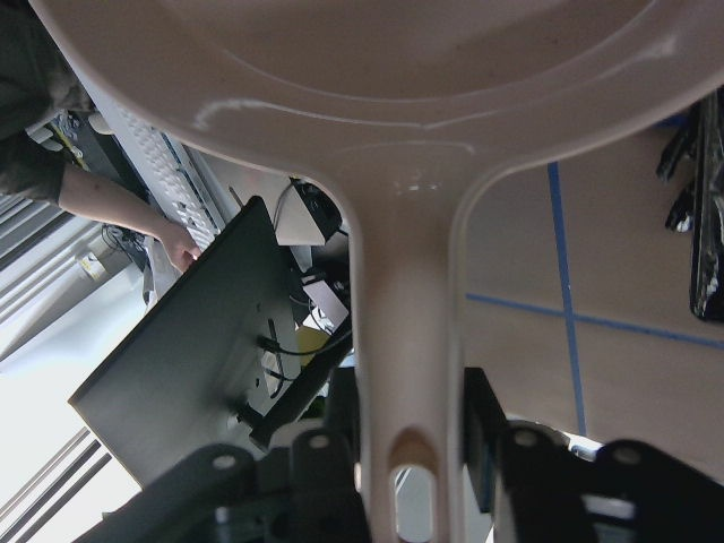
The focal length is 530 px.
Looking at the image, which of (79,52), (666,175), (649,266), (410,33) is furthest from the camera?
(649,266)

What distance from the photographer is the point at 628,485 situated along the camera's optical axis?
97mm

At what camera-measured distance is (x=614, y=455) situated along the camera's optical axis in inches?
4.02

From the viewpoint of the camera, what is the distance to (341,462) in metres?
0.096

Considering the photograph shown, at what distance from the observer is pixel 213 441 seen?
0.814 metres

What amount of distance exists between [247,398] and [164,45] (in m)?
0.791

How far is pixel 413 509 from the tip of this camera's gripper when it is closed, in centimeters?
3.5

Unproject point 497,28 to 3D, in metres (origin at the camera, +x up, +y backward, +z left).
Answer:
(0.082, -0.181, -0.043)

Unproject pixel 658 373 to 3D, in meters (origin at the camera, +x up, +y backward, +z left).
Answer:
(-0.132, -0.667, -0.363)

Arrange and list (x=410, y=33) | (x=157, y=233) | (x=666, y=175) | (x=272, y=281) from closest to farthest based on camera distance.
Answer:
(x=410, y=33) → (x=666, y=175) → (x=272, y=281) → (x=157, y=233)

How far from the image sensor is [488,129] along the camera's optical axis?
0.163 m

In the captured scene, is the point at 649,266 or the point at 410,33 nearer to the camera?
the point at 410,33

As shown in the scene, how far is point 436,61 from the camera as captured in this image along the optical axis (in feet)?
0.613

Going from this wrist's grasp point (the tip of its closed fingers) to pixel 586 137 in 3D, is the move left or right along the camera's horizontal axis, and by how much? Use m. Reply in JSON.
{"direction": "right", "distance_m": 0.046}

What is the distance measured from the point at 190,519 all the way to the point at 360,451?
6.6 cm

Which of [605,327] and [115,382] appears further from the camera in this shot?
[605,327]

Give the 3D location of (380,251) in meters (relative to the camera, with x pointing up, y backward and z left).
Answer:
(0.005, -0.151, -0.003)

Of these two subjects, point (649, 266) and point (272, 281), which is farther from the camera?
point (272, 281)

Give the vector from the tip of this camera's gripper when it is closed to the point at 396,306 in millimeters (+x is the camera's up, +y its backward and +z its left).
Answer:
(28, 10, 4)

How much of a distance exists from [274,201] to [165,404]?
35.5 cm

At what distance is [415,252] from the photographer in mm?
149

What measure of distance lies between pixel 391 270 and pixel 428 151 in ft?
0.130

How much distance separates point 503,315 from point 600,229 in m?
0.233

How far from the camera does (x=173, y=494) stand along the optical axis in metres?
0.090

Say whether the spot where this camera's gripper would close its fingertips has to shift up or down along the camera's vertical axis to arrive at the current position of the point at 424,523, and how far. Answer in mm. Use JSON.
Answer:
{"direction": "down", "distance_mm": 39}

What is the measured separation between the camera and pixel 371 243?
5.95 inches
